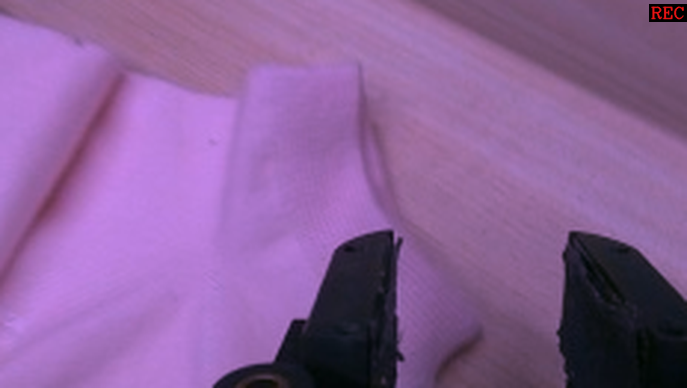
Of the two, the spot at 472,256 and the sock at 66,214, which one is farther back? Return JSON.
{"value": "sock at 66,214"}
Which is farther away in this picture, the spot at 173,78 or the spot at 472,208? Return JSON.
{"value": "spot at 173,78"}
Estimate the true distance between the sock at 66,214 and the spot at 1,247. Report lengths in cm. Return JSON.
{"value_cm": 1.5}
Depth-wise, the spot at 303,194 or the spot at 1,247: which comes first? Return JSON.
{"value": "spot at 303,194"}
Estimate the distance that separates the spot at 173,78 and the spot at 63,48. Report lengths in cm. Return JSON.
{"value_cm": 2.5}
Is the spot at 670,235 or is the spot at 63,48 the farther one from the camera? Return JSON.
{"value": "spot at 63,48"}
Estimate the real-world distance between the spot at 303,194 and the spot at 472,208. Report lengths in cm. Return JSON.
{"value_cm": 3.5}
